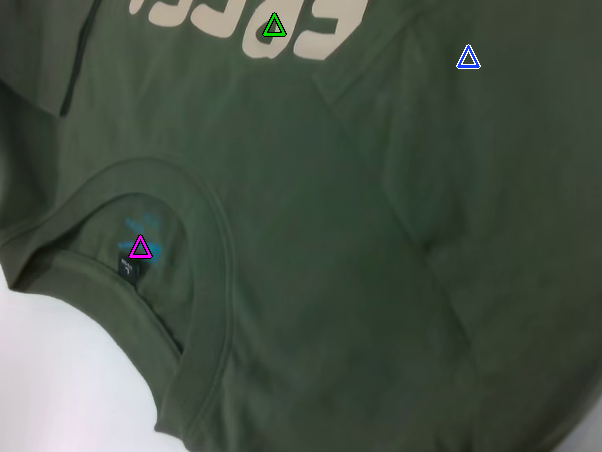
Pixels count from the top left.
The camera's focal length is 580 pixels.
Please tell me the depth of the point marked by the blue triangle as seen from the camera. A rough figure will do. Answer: 23 cm
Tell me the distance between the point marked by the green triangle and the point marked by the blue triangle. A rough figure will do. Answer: 11 cm
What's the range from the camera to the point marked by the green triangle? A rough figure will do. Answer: 29 cm
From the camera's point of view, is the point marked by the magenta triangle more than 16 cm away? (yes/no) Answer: yes
